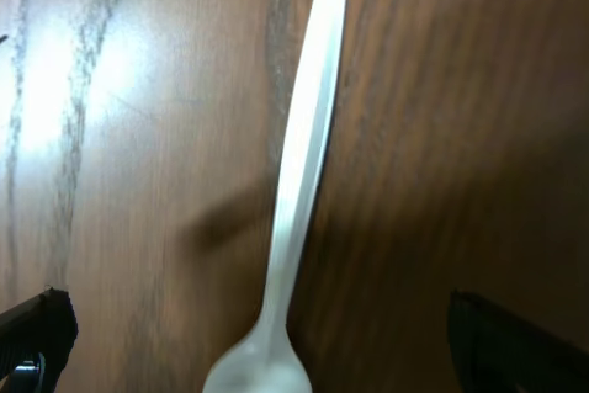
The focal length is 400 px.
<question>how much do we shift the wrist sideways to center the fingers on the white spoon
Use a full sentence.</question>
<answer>Laterally, the white spoon lies away from the gripper tips by 0.2 cm to the right.</answer>
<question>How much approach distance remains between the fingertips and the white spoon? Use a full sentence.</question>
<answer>Depth-wise, along the approach, the white spoon lies in front of the fingers by 2.2 cm.</answer>
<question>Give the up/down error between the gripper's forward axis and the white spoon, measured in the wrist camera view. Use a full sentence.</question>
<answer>Aligning the fingers with the white spoon, as seen in the wrist camera, takes a vertical move of 4.8 cm down.</answer>
